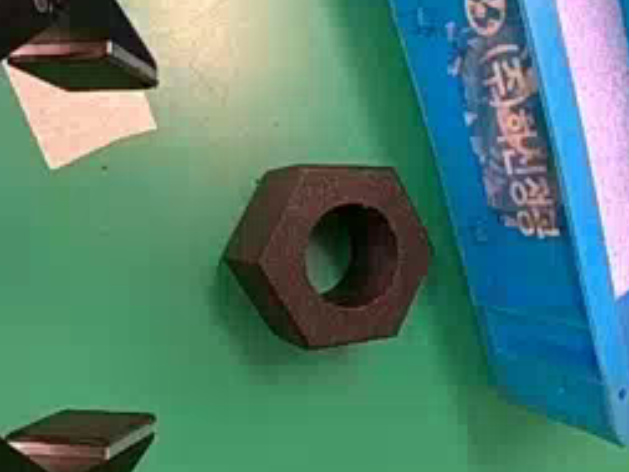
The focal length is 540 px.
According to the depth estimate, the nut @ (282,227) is 9.6 in from the camera.
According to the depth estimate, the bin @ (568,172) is 9.5 in from the camera.
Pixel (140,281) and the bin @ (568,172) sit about 8.3 in from each other.
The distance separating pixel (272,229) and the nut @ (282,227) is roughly 0.2 in.
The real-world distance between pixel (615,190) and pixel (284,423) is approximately 11.8 in.
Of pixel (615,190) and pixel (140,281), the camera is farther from pixel (615,190).
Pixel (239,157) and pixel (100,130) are 2.5 in apart.
